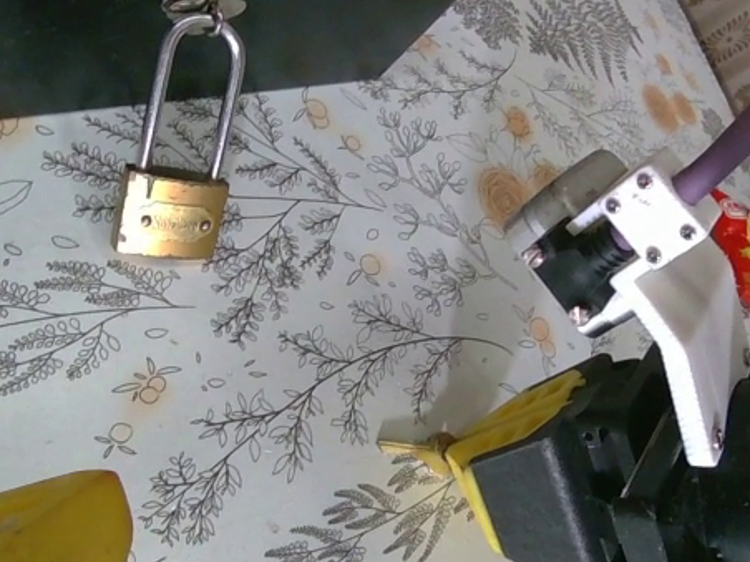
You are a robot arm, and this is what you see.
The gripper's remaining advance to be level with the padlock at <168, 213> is 10.7 cm.
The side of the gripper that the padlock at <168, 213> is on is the left.
